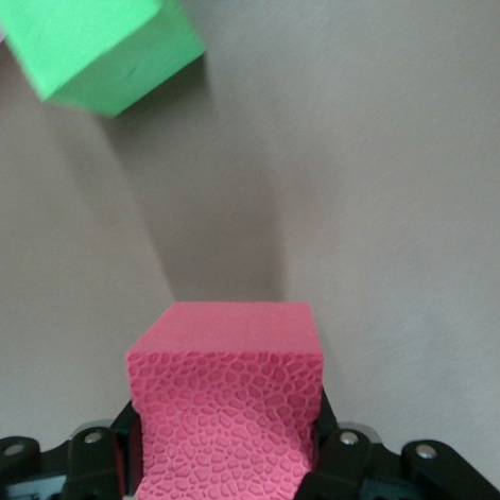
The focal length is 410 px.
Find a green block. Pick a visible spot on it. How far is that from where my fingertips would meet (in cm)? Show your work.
Where the fingertips would meet: pixel (232, 414), depth ~ 16.4 cm
Green block: pixel (92, 55), depth ~ 16.6 cm
Forward = object depth - fingertip depth = 16.6 - 16.4 = 0.2 cm
Right of the fingertips ~ -5.7 cm
Down from the fingertips ~ -14.5 cm
Straight-line distance = sqrt(forward**2 + right**2 + down**2) = sqrt(0.2**2 + (-5.7)**2 + (-14.5)**2) = 15.6 cm
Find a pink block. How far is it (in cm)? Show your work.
Pixel: (225, 374)
Edge pixels: (134, 406), (319, 406)
Size in the image = 319 - 134 = 185 px
Physical size ~ 5.9 cm
Distance = focal length * physical size / size in the image = 410 * 5.9 / 185 = 13.1 cm
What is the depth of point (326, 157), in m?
0.214
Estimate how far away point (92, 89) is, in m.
0.187
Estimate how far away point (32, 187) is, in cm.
24.4
